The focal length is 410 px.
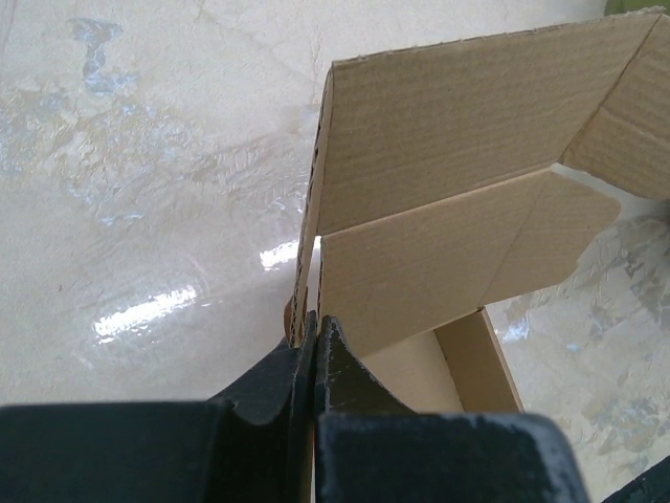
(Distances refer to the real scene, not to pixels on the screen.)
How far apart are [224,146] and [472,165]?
0.658ft

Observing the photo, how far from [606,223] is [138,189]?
27.2 cm

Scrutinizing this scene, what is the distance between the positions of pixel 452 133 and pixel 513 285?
125mm

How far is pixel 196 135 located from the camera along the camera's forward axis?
280mm

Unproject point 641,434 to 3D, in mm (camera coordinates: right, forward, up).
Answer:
(230, 310, -138)

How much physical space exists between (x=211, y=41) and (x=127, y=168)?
0.109 meters

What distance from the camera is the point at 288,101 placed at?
29.4cm

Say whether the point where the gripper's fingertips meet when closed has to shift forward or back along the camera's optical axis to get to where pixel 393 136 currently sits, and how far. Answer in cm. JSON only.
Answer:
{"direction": "back", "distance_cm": 4.2}

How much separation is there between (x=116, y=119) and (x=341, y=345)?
0.820 ft

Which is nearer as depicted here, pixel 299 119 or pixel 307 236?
pixel 307 236

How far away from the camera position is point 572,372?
30.6 centimetres

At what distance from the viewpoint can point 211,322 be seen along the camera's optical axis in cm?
26.6

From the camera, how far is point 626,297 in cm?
32.3

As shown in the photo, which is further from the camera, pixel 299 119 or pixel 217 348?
pixel 299 119

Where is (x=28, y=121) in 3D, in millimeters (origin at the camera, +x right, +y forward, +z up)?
(-203, 262, 87)

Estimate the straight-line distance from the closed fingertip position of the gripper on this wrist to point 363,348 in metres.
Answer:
0.063

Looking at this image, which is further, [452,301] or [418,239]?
[452,301]

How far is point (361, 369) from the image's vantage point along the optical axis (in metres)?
0.093

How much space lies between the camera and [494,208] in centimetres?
15.6

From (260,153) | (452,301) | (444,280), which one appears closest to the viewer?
(444,280)

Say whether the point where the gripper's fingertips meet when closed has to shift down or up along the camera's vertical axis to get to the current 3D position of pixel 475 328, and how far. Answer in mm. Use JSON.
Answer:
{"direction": "down", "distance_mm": 21}

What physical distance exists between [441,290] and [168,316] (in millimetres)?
175

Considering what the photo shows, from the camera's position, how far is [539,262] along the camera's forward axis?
0.203 metres

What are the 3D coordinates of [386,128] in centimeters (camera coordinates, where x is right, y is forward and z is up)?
(1.1, 10.3, 3.2)

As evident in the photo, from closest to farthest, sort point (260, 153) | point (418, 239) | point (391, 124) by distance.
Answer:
point (391, 124) < point (418, 239) < point (260, 153)

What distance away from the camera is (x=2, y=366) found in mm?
242

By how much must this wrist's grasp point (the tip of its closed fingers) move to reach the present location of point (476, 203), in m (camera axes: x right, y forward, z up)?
(0.058, 0.001, 0.043)
